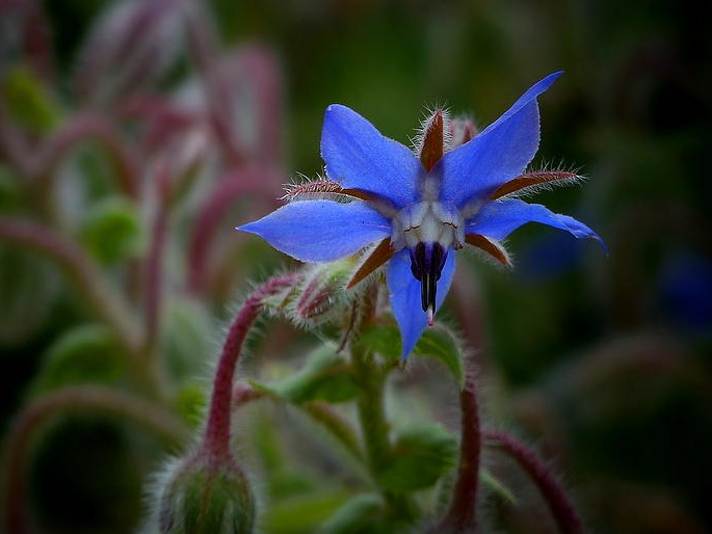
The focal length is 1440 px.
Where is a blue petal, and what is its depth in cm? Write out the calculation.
Position in the image: (320, 229)
Opposite edges: (237, 229), (391, 227)
Apparent size = sqrt((391 - 237)^2 + (229 - 227)^2) = 154 px
True size ≈ 1.1 cm
Depth = focal length * true size / apparent size = 1440 * 1.1 / 154 = 10.3 cm
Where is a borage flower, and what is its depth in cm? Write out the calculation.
Position in the image: (418, 203)
Opposite edges: (240, 228), (574, 175)
Apparent size = sqrt((574 - 240)^2 + (228 - 175)^2) = 338 px
True size ≈ 2.4 cm
Depth = focal length * true size / apparent size = 1440 * 2.4 / 338 = 10.2 cm
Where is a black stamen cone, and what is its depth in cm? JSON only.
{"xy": [428, 271], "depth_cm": 9.9}
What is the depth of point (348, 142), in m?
0.099
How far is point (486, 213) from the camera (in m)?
0.102
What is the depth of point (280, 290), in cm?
10.8
